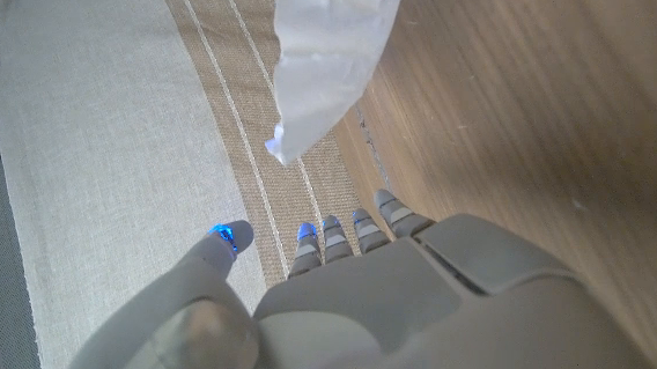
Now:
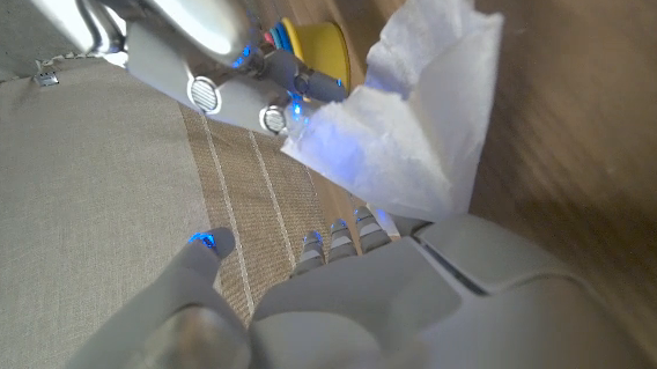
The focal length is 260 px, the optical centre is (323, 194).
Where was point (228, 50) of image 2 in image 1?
out of view
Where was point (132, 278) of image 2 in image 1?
[155, 168]
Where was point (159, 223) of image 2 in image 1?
[168, 119]
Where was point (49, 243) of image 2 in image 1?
[77, 143]
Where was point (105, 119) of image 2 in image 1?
[94, 19]
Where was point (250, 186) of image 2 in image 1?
[247, 77]
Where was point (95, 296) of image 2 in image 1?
[128, 184]
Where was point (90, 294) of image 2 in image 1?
[123, 182]
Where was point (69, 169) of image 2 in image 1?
[74, 74]
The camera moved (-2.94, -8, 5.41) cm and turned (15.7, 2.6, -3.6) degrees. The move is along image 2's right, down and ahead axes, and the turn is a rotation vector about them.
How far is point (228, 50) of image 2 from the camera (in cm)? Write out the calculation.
Same point in image 1: out of view, so can't triangulate
Depth ≈ 9.0 cm
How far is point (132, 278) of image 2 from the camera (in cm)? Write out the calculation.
Same point in image 1: (155, 168)
Lens distortion: small, but non-square pixels can throw off triangulation
Depth ≈ 55.7 cm
